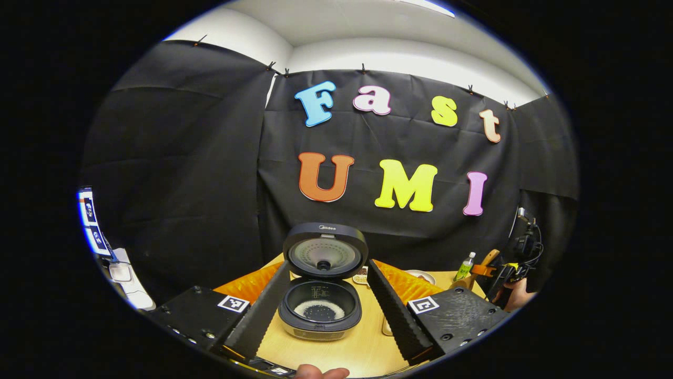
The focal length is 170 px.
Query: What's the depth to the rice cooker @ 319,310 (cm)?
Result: ~40 centimeters
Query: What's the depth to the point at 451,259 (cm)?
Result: ~80 centimeters
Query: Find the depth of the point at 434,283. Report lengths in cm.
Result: ~58 centimeters
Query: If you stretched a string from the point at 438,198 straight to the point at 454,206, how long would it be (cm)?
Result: ~12 centimeters
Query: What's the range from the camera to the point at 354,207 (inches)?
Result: ~36 inches
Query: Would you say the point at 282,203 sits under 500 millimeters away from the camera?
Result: no
